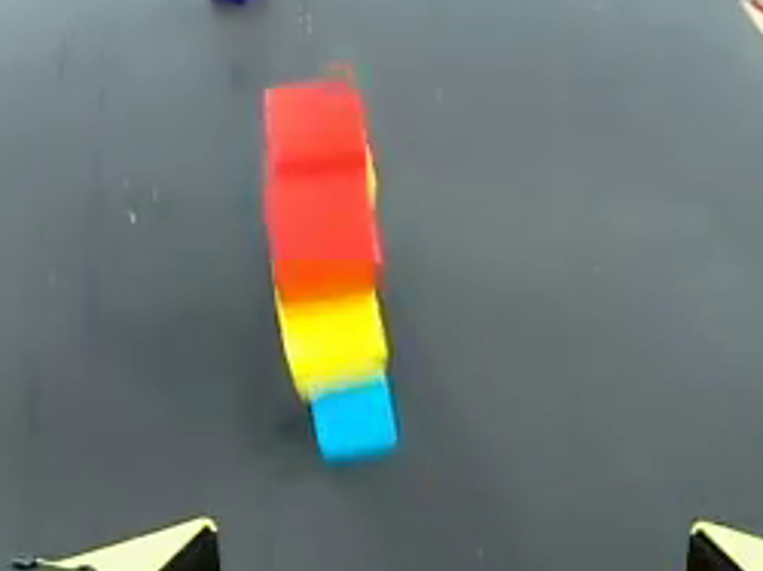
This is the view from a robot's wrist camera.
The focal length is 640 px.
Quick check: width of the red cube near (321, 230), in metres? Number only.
0.029
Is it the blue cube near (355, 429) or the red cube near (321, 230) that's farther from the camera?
blue cube
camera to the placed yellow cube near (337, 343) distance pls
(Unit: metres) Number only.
0.193
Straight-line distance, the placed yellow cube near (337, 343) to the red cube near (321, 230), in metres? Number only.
0.037
